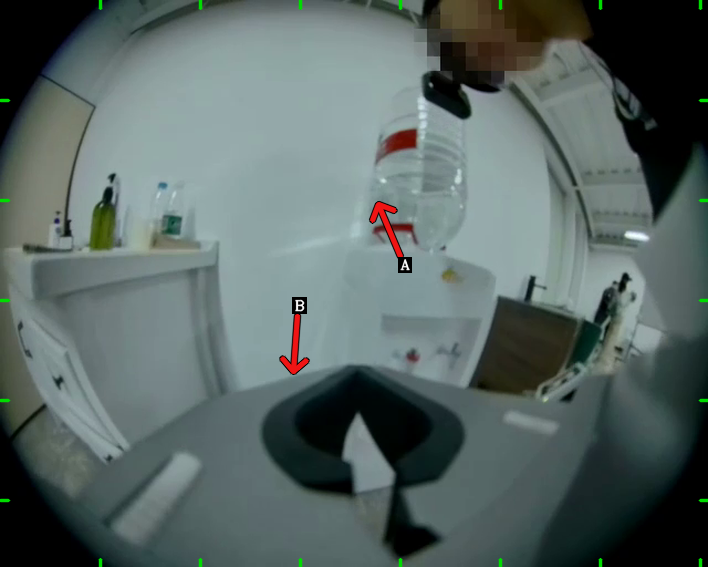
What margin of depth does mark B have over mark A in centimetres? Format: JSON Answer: {"value_cm": 22.8}
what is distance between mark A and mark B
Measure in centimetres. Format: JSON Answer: {"value_cm": 65.1}
